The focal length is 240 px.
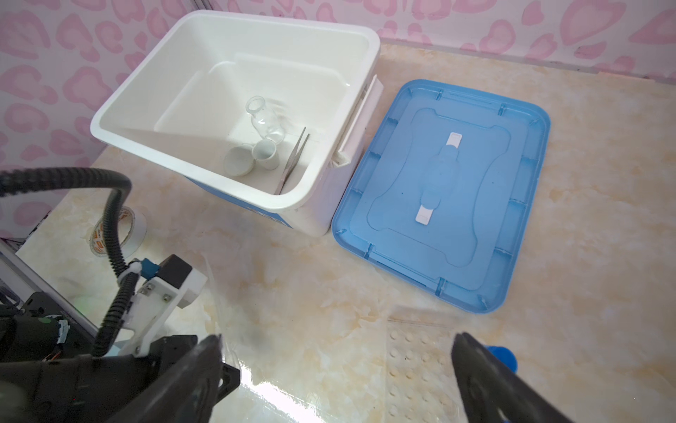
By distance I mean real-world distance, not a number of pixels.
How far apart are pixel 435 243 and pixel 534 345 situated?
15.3cm

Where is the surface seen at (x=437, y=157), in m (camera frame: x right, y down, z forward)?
(0.166, -0.083, 0.388)

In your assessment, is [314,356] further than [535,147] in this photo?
No

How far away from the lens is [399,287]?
0.33m

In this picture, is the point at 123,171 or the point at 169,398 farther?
the point at 123,171

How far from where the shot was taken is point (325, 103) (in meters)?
0.39

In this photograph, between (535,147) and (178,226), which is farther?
(178,226)

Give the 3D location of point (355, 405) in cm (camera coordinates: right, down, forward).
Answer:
(2.3, 22.1, 28.8)

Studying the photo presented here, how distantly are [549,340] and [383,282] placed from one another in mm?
200

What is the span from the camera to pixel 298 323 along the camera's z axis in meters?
0.33

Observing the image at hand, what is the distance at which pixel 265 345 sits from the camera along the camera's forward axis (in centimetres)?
33.0

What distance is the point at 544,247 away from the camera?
31.7 cm

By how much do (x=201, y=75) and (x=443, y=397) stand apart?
56.4 centimetres

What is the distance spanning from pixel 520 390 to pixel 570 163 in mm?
432

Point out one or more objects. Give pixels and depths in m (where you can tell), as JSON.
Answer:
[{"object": "white tub", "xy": [109, 128], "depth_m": 0.312}, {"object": "blue lid", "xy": [438, 183], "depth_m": 0.371}, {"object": "tape roll", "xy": [127, 231], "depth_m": 0.441}, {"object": "clear glass flask", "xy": [263, 121]}, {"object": "blue cap", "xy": [502, 357]}]

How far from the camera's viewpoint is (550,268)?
307 millimetres

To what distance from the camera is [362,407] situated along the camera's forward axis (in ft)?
0.94

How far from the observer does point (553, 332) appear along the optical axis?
28.2 centimetres
